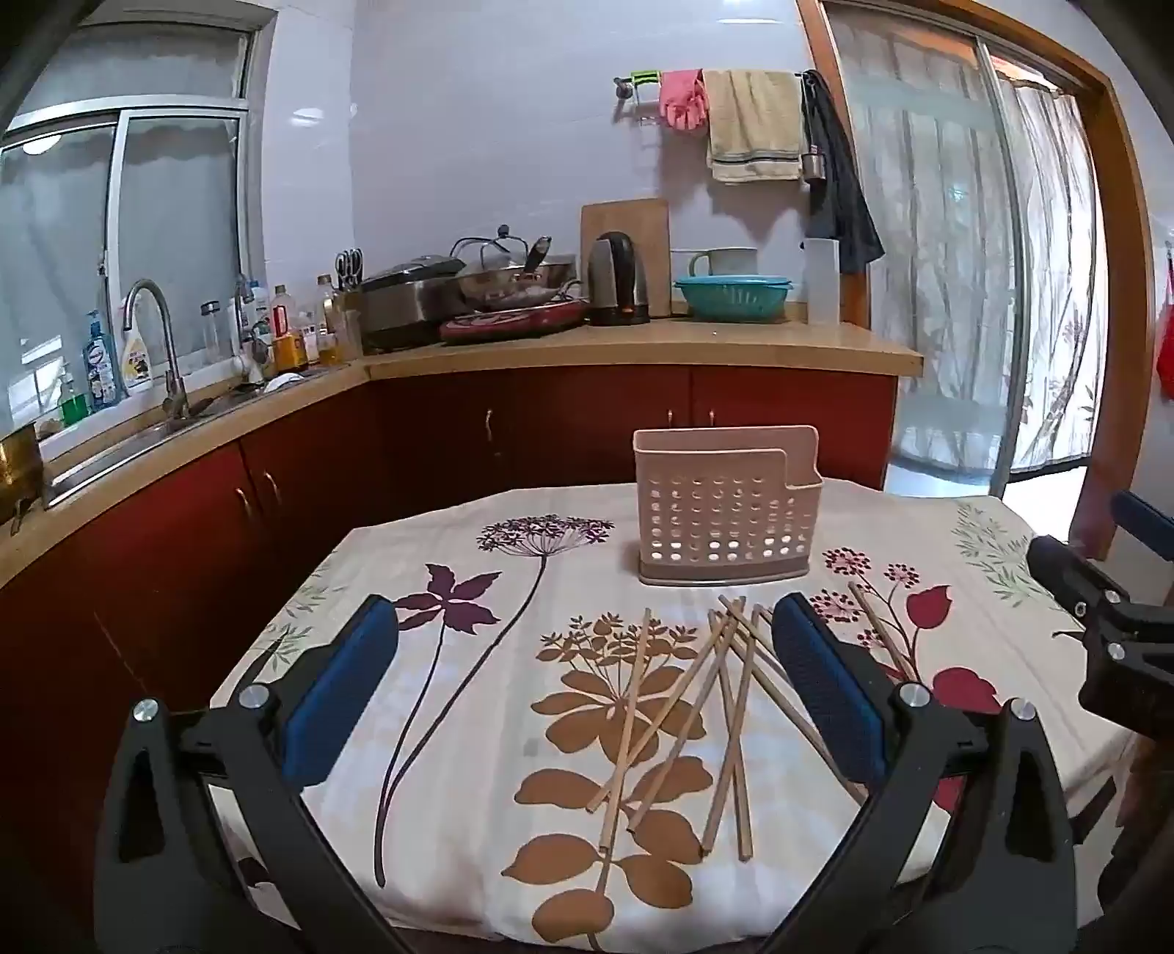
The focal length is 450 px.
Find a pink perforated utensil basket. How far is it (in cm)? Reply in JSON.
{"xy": [727, 501], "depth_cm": 39.9}
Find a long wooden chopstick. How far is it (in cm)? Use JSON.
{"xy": [715, 630], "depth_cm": 37.4}
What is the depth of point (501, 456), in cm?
92.9
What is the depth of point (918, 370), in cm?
58.4
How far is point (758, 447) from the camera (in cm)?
43.6
